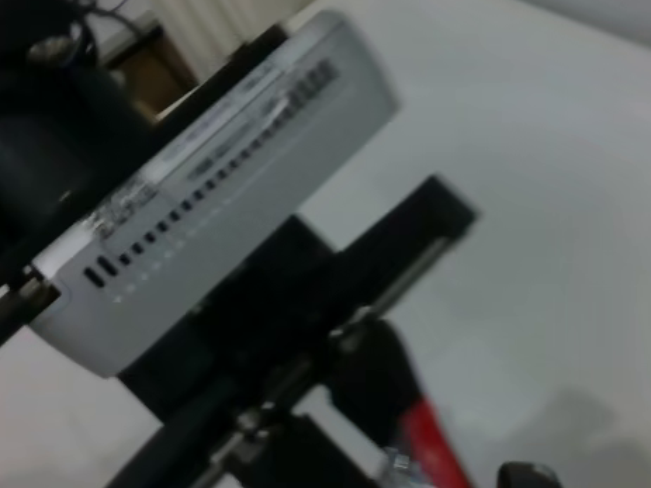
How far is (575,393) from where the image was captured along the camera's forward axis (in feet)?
1.12

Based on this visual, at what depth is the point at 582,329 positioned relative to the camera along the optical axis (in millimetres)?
360

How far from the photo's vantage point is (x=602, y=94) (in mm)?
461

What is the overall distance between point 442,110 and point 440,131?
2.0 centimetres

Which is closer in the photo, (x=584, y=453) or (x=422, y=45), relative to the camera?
(x=584, y=453)

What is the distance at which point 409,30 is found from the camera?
23.81 inches

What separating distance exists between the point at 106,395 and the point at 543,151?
0.28 meters

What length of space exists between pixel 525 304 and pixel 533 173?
0.289ft

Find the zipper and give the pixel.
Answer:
(445, 476)

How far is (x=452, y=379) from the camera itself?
1.233ft

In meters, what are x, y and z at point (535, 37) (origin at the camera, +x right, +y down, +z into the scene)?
(0.128, -0.126, 0.528)

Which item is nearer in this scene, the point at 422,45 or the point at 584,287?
the point at 584,287

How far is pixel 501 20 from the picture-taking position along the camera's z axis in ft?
1.83

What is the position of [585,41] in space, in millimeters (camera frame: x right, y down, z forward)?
(151, -118, 502)

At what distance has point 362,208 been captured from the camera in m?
0.49

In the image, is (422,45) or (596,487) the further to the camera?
(422,45)

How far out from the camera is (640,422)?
1.042 ft

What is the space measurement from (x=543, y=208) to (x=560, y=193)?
0.46 inches
